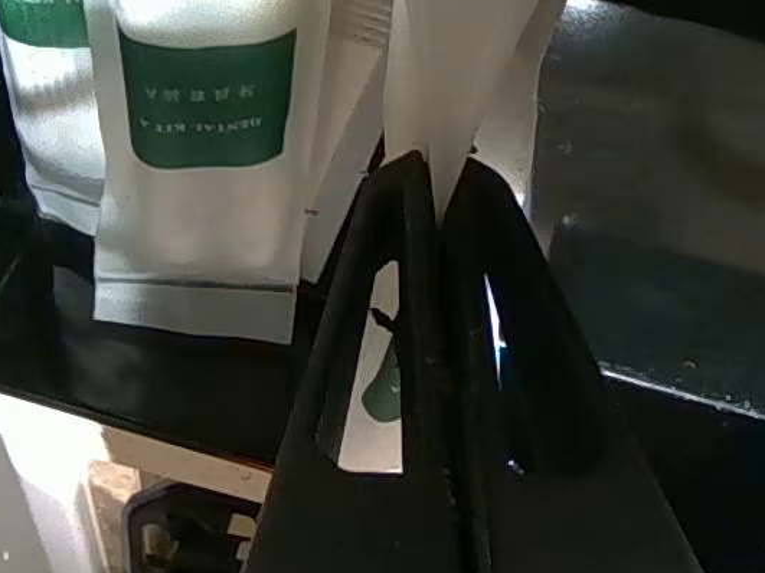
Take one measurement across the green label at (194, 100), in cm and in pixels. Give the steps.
Real size: about 2.5 cm
Opposite edges: (127, 101), (289, 99)
Size in the image = sqrt((289 - 127)^2 + (101 - 99)^2) = 162 px
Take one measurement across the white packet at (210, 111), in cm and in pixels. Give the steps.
Real size: about 3.4 cm
Opposite edges: (99, 101), (316, 122)
Size in the image = sqrt((316 - 99)^2 + (122 - 101)^2) = 218 px
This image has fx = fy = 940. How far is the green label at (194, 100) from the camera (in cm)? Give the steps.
Distance from the camera = focal length * real size / size in the image = 940 * 2.5 / 162 = 14.5 cm
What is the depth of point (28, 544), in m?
1.069
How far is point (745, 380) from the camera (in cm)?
20.2
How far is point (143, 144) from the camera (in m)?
0.152
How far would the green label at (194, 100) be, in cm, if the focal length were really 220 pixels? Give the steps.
Distance from the camera = focal length * real size / size in the image = 220 * 2.5 / 162 = 3.4 cm
